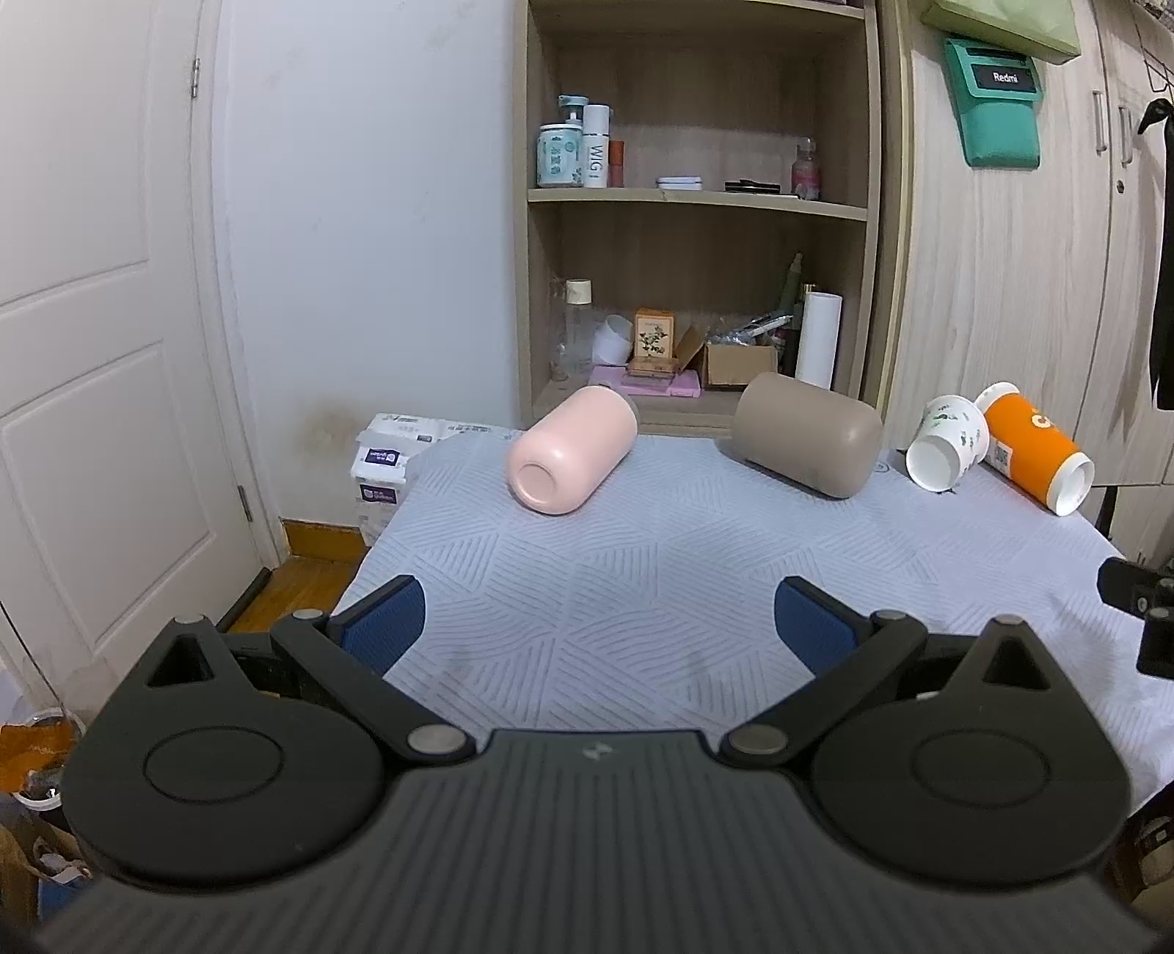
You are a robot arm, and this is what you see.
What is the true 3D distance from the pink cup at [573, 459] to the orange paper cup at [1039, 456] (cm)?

41.7 cm

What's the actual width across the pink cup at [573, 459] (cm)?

6.2 cm

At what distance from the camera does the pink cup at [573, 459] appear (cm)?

35.3 cm

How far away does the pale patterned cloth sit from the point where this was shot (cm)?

33.3 cm

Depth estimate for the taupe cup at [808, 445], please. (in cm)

38.5 cm

